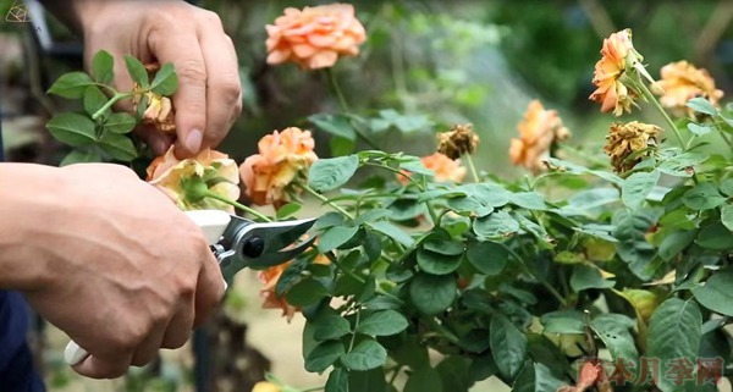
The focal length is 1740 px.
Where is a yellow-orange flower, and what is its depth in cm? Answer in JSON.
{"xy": [199, 172], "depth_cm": 117.6}
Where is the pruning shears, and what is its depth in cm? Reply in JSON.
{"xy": [237, 249], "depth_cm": 115.5}
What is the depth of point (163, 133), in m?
1.243
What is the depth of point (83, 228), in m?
1.008
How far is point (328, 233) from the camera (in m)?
1.187
